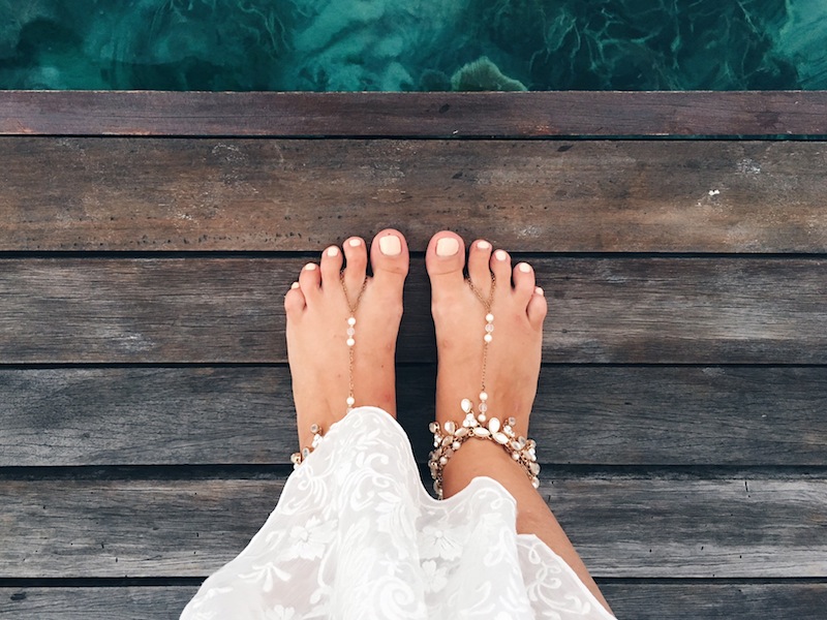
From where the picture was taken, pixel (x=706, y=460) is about 56 centimetres away.
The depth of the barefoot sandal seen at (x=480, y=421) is 54 centimetres.
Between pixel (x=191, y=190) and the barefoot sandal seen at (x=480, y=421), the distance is 28 centimetres.
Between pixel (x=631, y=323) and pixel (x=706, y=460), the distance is 13 centimetres.
